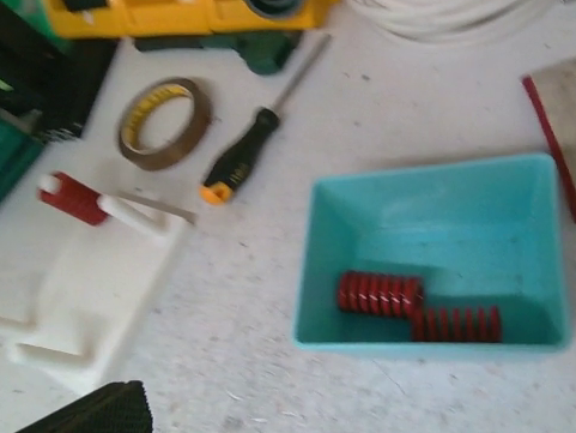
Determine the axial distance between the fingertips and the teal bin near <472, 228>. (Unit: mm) 223mm
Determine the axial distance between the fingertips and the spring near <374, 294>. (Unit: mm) 179mm
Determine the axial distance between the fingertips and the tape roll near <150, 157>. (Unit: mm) 351mm
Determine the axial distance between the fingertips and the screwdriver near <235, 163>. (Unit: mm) 305mm
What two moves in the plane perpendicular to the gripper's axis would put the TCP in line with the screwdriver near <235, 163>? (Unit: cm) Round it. left 11cm, then down 5cm
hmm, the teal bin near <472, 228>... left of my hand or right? right
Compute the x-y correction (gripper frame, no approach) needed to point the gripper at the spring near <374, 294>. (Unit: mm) right 6mm, then down 93mm
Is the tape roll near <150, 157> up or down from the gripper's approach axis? down
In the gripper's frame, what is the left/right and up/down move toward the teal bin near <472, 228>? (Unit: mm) right 74mm, then down 67mm
